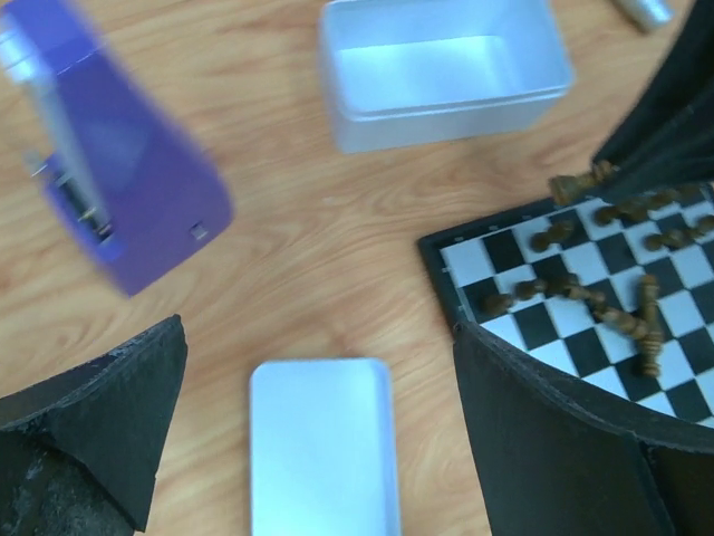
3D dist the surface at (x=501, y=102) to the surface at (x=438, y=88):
75 millimeters.
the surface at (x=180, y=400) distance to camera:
332 millimeters.
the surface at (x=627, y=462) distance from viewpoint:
68 millimeters.
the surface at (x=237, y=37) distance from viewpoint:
412 millimeters.
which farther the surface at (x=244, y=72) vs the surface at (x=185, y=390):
The surface at (x=244, y=72).
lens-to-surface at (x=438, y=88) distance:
437 millimeters.
